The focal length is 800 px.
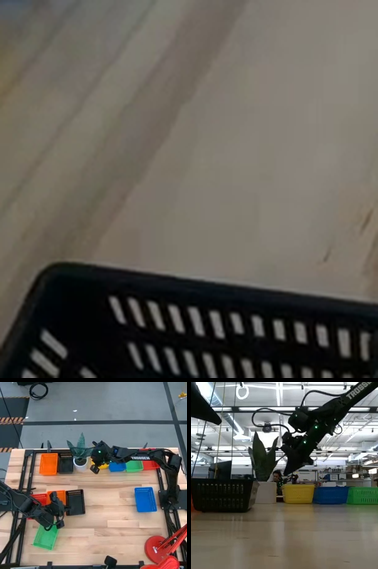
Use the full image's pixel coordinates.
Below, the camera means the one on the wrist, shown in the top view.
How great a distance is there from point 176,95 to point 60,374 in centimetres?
16.5

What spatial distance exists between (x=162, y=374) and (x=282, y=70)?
0.17 metres

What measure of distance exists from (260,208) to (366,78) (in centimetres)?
8.9

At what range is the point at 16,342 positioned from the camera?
0.850 feet

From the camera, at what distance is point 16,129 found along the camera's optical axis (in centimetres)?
40.3

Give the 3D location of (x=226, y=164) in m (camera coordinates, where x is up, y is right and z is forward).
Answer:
(0.011, 0.018, 0.360)

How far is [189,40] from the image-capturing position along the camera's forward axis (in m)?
0.42

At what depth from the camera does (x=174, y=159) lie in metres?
0.37

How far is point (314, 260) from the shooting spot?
1.037ft

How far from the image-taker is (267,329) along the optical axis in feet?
0.83

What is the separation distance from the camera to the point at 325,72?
15.13 inches

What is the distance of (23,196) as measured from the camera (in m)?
0.37

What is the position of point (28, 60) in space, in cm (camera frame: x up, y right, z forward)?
(6.3, -7.7, 43.4)

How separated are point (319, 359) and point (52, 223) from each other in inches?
5.89

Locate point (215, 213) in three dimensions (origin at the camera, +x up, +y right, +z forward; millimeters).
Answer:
(-11, 13, 344)

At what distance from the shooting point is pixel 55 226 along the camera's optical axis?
1.176 feet
